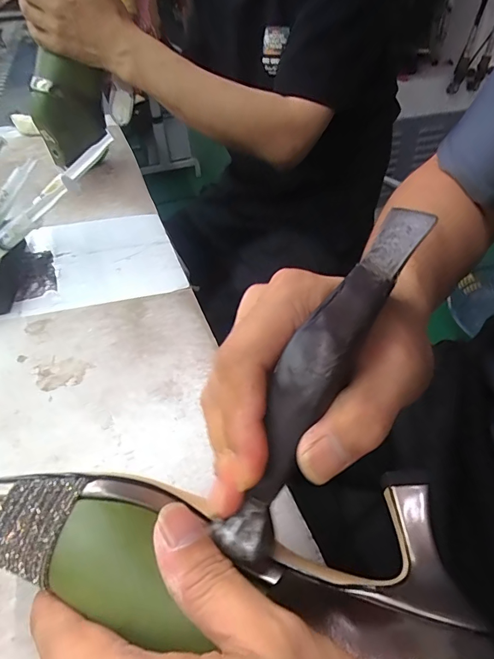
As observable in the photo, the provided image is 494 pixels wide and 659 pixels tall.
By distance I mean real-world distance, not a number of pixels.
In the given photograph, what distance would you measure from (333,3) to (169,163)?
1.997 meters

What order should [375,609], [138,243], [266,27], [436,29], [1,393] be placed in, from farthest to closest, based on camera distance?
[436,29], [266,27], [138,243], [1,393], [375,609]

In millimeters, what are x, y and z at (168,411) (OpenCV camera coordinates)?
(-57, 59, 298)

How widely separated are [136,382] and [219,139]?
0.390m

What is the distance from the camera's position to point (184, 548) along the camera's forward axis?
15.5cm

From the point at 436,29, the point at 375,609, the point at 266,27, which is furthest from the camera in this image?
the point at 436,29

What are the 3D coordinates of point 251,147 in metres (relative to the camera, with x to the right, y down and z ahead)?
(0.006, -0.252, 0.574)

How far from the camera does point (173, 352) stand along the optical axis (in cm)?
34.3

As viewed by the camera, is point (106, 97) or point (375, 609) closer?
point (375, 609)

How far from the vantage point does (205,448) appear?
27.7cm

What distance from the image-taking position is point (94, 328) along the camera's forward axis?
1.201ft

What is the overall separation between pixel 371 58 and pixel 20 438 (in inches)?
26.95

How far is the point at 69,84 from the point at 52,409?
1.596 feet

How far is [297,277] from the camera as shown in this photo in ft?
0.594

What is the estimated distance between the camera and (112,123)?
30.07 inches

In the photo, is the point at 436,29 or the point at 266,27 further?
the point at 436,29

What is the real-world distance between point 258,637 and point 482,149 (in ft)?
1.154

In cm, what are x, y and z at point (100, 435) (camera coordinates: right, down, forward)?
(-10.0, 7.3, 28.6)

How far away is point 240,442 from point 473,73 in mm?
1654

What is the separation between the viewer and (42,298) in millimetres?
400

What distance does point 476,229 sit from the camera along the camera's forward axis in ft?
1.161

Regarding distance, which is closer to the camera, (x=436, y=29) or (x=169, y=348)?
(x=169, y=348)

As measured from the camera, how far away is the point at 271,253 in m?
0.785
